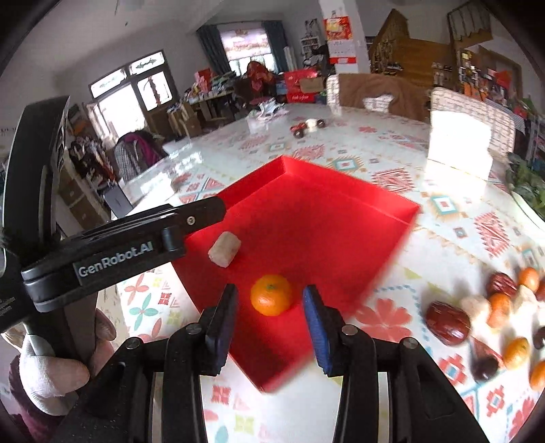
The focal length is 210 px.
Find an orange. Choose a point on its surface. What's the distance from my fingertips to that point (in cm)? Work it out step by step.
Where the fingertips would meet: pixel (271, 293), depth: about 12.9 cm
Orange: pixel (271, 297), depth: about 16.2 cm
Ahead = object depth - fingertip depth = 16.2 - 12.9 = 3.3 cm
Right of the fingertips: about 0.1 cm
Down from the fingertips: about 1.3 cm
Total distance = sqrt(ahead^2 + right^2 + down^2) = sqrt(3.3^2 + 0.1^2 + 1.3^2) = 3.5 cm
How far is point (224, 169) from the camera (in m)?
0.432
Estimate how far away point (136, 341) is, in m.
0.063
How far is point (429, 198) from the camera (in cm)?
23.5
